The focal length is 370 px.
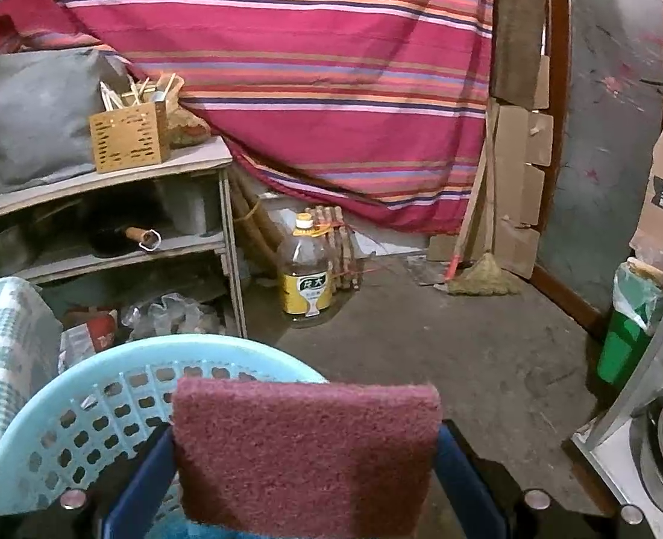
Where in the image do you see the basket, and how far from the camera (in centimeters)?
(61, 384), 20.7 centimeters

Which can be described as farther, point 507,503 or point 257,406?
point 257,406

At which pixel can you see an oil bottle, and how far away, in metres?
(305, 282), 1.039 metres

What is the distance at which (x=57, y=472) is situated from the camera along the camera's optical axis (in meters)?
0.188

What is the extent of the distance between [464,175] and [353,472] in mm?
1426

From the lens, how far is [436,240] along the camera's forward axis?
4.895ft

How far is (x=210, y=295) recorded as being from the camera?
97.8 cm

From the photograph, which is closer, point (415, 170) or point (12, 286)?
point (12, 286)

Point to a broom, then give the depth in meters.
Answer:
[480, 282], 1.322 meters

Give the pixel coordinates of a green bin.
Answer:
(625, 342)

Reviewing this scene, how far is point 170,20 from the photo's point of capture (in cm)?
77.3

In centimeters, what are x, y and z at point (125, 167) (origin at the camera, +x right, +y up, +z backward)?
(-40.8, 22.1, -64.9)

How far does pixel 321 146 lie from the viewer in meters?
1.102

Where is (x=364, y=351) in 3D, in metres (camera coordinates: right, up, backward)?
(0.094, -0.230, -1.026)

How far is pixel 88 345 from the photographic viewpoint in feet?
2.640

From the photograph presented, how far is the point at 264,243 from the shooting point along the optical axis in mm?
1103

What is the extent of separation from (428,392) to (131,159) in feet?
2.423

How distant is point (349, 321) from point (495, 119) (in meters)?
0.995

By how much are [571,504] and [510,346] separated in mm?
559

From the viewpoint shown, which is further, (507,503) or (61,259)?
(61,259)

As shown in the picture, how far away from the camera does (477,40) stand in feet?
3.620
